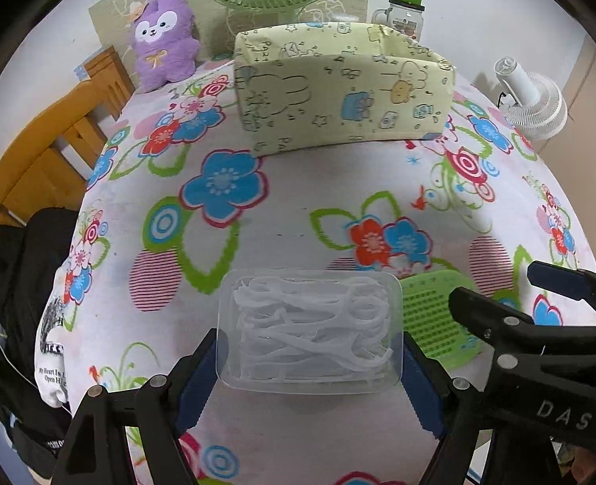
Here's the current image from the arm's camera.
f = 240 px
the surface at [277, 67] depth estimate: 14cm
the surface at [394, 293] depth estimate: 11cm
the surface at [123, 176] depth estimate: 24cm
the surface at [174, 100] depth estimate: 32cm
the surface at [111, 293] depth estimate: 17cm
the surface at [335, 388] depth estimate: 9cm
